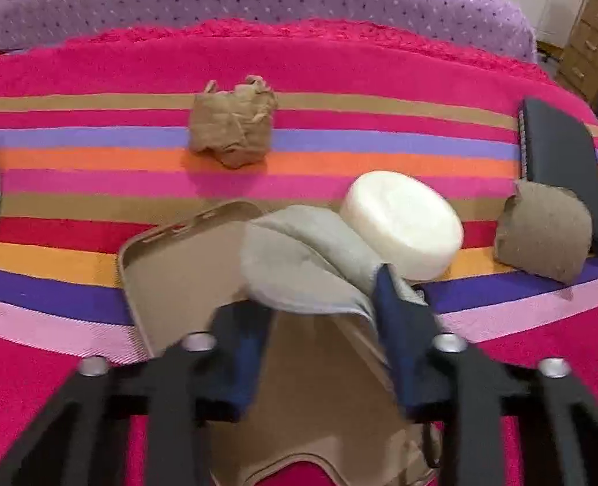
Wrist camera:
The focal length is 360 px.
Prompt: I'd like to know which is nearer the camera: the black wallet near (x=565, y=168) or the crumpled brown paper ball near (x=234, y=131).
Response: crumpled brown paper ball

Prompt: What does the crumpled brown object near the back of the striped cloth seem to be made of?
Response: It seems to be made of brown paper.

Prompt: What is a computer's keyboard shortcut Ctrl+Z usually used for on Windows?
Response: It usually undoes the last action.

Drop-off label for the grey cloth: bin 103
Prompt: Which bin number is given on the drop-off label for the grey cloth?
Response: The label gives bin 103.

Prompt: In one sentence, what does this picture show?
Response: It shows a gripper above a colourful striped cloth with several small household items lying on it.

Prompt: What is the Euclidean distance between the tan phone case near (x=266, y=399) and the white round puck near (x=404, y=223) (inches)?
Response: 3.5

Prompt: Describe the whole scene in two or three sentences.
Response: A gripper with dark fingers reaches over a brightly striped cloth and is at a piece of pale grey material. Around it are a shallow tan case-like object, a white round object, two brown papery pieces and a flat black item. A purple dotted fabric is visible at the back.

